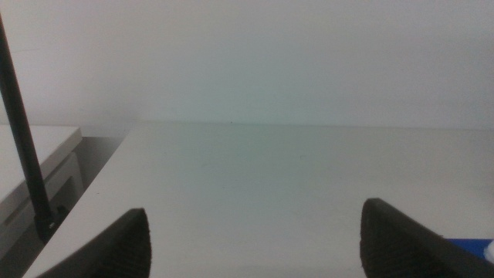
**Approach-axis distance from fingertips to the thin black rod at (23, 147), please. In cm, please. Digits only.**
30.0

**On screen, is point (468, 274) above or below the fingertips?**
Below

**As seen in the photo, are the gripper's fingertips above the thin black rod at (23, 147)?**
No

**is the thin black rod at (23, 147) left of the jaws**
Yes

